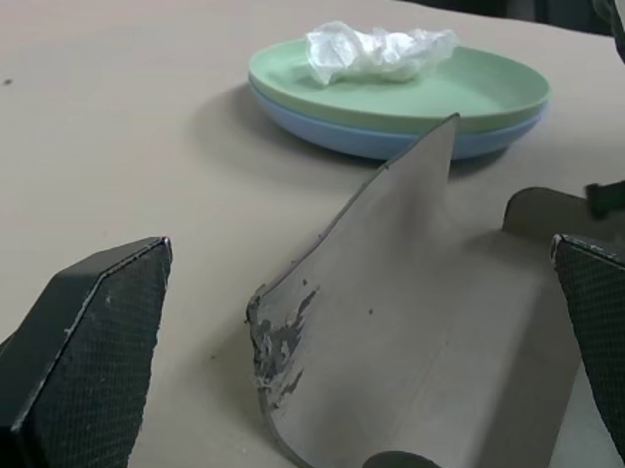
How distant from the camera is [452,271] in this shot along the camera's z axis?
234 millimetres

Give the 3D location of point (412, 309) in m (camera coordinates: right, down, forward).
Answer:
(0.037, 0.028, 0.211)

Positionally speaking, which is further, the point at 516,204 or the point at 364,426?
the point at 516,204

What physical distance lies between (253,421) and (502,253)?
5.43 inches

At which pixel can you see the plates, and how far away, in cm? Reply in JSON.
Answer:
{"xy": [398, 99], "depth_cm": 36.6}

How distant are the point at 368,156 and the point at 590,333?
0.222 metres

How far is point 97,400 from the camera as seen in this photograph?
7.0cm

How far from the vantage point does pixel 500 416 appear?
6.87 inches

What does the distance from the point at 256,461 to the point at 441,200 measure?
0.147 m

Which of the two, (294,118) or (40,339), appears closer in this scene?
(40,339)

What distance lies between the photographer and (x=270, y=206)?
0.267 m

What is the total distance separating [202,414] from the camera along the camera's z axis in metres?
0.160

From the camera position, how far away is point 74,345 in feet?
0.213

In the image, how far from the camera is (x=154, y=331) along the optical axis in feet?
0.306

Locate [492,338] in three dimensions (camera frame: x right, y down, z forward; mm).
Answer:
(65, 38, 203)

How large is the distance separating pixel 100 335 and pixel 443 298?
168 mm

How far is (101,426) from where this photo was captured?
71 millimetres

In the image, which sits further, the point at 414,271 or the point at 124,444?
the point at 414,271
